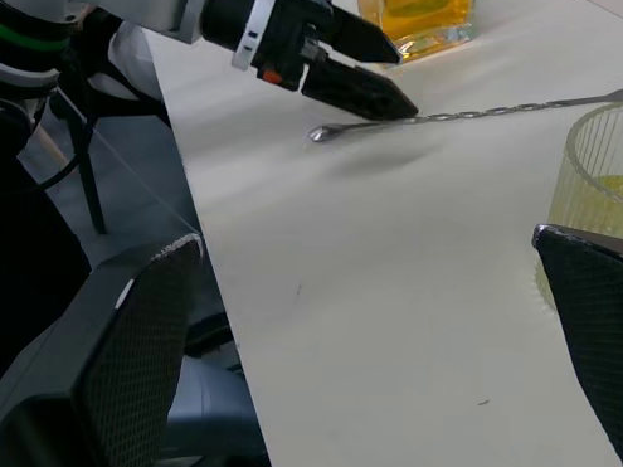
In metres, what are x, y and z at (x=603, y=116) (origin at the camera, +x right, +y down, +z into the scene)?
(0.127, -0.051, 0.211)

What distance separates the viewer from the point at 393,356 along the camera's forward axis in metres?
0.254

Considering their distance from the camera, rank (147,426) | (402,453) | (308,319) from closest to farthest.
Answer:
(147,426) → (402,453) → (308,319)

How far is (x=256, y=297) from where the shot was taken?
29.1 centimetres

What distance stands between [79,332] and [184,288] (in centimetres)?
2.8

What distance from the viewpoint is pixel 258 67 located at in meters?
0.296

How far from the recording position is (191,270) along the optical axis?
0.313 feet

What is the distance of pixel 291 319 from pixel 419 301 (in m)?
0.071

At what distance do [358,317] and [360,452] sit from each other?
0.069 m

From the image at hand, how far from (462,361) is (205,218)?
18.8cm

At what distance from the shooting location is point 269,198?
34.0 cm

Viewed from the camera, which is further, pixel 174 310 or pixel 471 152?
pixel 471 152

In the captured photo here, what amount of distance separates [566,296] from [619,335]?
17 millimetres

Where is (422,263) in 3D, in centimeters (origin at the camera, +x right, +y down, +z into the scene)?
(6.3, 1.7, 28.6)

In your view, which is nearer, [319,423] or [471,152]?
[319,423]

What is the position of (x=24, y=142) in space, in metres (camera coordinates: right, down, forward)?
(-0.192, -0.061, 0.330)

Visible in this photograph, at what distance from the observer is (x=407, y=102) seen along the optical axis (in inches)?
13.08

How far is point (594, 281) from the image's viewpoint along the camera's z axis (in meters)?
0.082

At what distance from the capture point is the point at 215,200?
347 millimetres

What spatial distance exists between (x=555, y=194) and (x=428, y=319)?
0.090m

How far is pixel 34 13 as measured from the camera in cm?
27.0

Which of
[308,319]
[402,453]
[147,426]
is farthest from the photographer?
[308,319]
